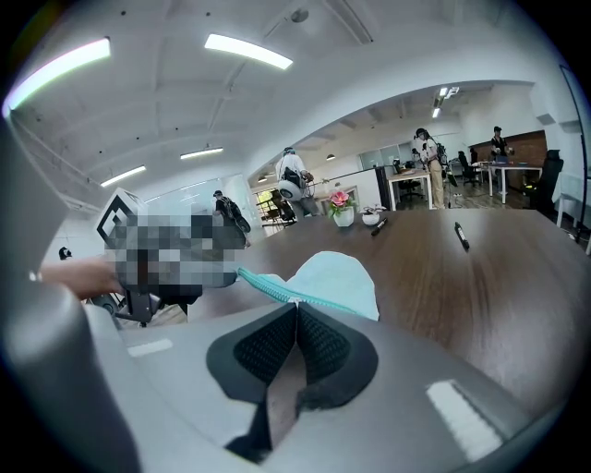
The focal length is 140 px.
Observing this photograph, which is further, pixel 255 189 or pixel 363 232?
pixel 255 189

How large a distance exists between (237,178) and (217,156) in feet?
3.433

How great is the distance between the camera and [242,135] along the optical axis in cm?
380.0

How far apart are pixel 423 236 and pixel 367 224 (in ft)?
0.713

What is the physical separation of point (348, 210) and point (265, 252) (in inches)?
14.72

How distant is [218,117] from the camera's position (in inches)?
101.91

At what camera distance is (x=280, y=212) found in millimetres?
3650

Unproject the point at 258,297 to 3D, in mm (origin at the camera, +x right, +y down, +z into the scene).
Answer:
(-91, 144, 291)

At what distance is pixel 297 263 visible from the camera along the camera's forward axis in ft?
1.292

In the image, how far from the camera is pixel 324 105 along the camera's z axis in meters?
2.143

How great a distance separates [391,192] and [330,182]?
1.177m

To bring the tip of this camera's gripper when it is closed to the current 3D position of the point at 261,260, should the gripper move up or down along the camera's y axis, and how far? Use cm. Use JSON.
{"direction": "down", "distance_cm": 4.4}

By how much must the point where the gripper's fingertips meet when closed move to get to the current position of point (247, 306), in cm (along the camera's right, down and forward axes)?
(-10.3, 10.3, 16.6)

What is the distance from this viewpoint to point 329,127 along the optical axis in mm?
2486

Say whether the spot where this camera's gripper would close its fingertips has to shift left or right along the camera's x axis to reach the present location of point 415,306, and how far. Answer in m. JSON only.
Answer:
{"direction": "right", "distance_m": 0.177}

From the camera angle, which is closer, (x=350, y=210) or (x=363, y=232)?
(x=363, y=232)

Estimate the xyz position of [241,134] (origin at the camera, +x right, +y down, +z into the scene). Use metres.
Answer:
(-1.838, -3.209, 3.722)

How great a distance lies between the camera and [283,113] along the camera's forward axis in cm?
272.0

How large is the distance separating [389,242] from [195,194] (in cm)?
516.3

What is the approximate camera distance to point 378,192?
2.293 m

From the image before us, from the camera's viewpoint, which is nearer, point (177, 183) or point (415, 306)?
point (415, 306)

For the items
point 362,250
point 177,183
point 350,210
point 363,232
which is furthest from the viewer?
point 177,183

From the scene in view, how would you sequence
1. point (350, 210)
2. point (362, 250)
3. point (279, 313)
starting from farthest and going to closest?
point (350, 210)
point (362, 250)
point (279, 313)

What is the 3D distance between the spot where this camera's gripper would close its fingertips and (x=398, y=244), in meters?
0.337

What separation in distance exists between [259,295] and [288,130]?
12.249ft

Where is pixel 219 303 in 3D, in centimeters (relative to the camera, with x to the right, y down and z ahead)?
(-20.2, 17.6, 30.4)

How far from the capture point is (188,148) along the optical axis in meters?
3.076
